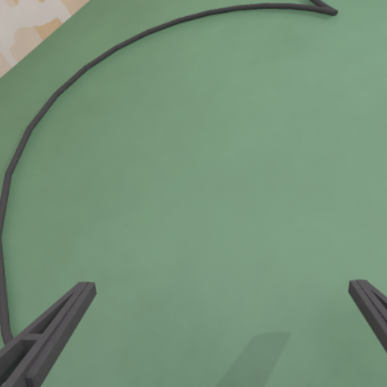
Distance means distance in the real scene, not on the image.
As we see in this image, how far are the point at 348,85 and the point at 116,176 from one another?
13.1 cm

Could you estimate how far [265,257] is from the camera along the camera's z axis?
133 mm

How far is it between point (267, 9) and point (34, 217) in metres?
0.196

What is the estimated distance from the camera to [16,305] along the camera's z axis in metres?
0.153

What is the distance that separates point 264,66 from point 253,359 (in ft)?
0.513

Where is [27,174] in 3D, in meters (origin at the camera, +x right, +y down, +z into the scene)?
(-0.094, -0.011, 0.196)

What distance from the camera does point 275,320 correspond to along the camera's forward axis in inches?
4.73

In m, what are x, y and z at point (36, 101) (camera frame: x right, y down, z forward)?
(-0.105, -0.062, 0.232)

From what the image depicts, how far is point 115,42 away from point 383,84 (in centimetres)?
18.4

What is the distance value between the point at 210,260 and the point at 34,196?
0.107 meters

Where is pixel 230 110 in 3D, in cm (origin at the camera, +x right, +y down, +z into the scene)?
(2.1, -4.6, 18.2)

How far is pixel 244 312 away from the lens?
12.5 cm

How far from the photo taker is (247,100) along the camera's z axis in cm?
18.3

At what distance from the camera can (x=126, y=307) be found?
0.138m

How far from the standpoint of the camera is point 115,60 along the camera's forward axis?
236 mm

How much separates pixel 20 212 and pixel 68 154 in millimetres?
40

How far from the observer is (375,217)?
0.130 metres

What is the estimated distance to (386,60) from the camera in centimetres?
17.2
